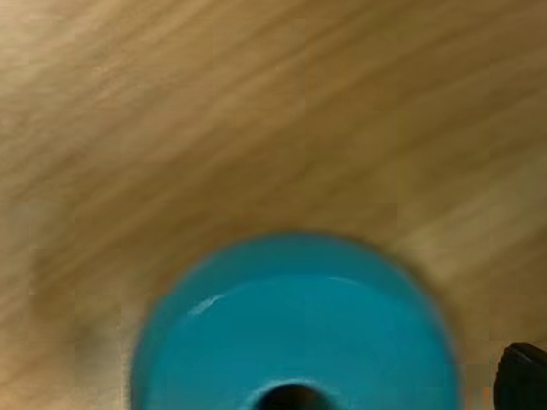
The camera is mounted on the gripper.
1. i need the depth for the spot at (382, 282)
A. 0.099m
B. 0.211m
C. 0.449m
A
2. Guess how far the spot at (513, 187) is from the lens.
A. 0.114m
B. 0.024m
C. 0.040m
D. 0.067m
A
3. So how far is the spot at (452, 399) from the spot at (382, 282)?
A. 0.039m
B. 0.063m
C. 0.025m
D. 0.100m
C
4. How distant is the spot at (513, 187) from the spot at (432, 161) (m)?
0.017m.
